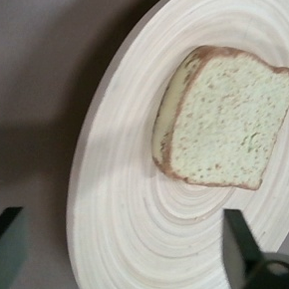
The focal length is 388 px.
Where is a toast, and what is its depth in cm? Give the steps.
Location: (225, 121)
Endpoints: (196, 185), (245, 52)
Size in pixels = sqrt((245 - 196)**2 + (185 - 52)**2) = 142 px
Real size ~ 10.8 cm
Distance = focal length * real size / size in pixels = 388 * 10.8 / 142 = 29.5 cm
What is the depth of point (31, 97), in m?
0.23
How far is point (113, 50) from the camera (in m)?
0.26
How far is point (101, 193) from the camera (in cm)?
23.8
